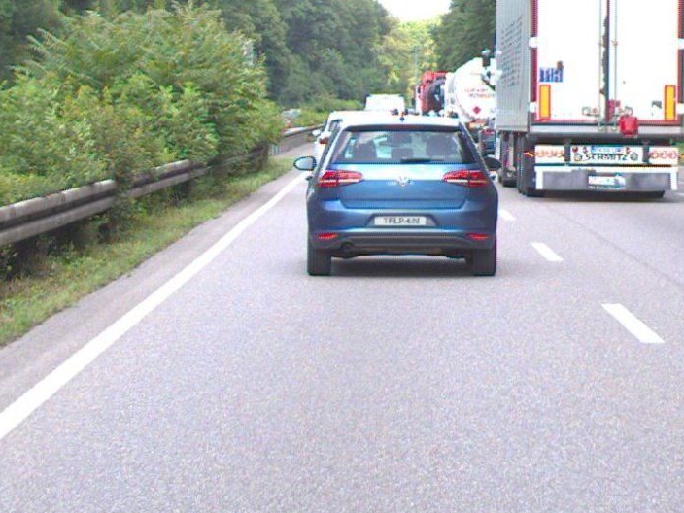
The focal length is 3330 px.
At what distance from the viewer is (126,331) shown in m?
21.8

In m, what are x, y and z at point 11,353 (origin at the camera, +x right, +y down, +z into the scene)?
(-1.97, 0.57, 19.96)

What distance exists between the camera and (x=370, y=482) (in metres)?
13.5

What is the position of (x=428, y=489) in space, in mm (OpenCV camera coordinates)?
(341, 908, 13138)

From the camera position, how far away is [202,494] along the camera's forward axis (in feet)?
42.4

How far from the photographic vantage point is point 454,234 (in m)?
28.6

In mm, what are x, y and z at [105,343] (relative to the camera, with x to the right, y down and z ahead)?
(-1473, 535, 20772)

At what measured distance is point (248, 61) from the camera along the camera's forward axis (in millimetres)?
52900

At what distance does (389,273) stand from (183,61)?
22.4m

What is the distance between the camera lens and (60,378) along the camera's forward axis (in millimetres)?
18277

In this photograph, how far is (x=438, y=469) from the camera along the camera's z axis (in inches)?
546

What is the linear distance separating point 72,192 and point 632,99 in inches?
1031

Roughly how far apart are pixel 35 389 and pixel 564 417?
3031 mm

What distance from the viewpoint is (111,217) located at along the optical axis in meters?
33.3

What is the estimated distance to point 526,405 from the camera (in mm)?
16845
